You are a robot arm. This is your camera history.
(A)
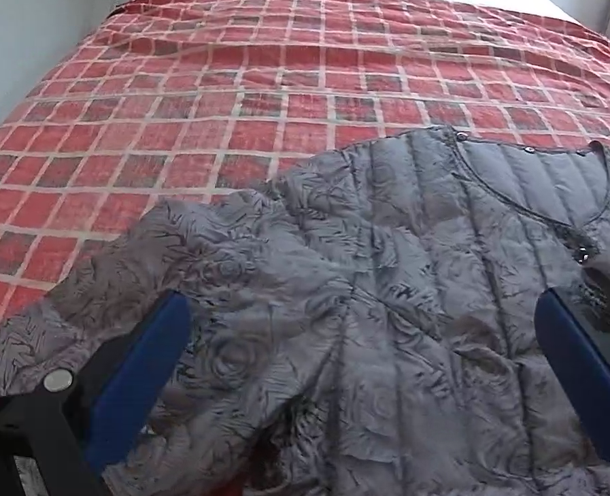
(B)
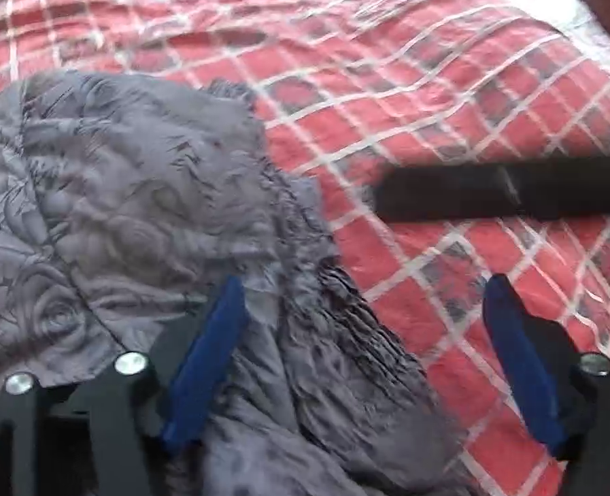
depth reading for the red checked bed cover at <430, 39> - 419 mm
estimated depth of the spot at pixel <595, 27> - 1455 mm
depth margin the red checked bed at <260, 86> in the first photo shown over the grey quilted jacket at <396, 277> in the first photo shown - 173 mm
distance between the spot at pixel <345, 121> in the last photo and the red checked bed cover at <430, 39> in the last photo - 194 mm
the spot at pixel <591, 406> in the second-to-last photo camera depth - 77 mm
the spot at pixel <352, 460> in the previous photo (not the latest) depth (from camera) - 180 mm
